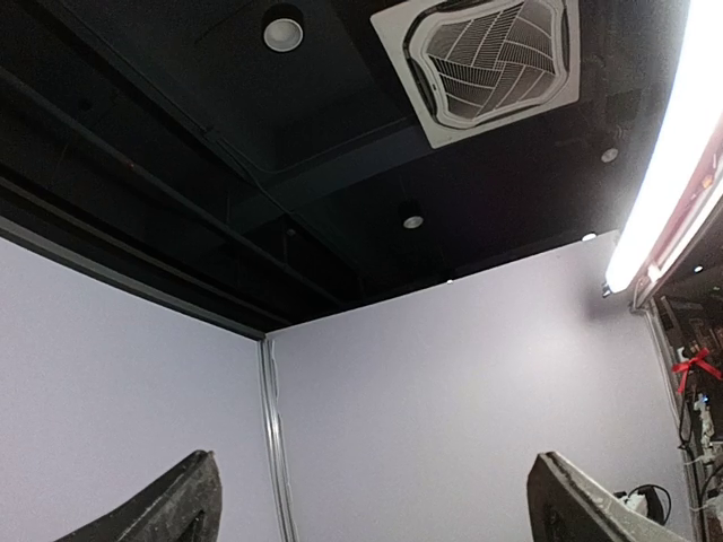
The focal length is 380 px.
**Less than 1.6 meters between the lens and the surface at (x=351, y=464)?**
Yes.

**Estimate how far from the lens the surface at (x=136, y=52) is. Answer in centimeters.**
155.7 centimeters.

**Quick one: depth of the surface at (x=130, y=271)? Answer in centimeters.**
266.2 centimeters.

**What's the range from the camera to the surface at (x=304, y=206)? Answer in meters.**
2.815 meters.

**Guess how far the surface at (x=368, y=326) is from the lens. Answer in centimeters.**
102.2 centimeters.

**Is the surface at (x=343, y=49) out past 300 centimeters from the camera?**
No.

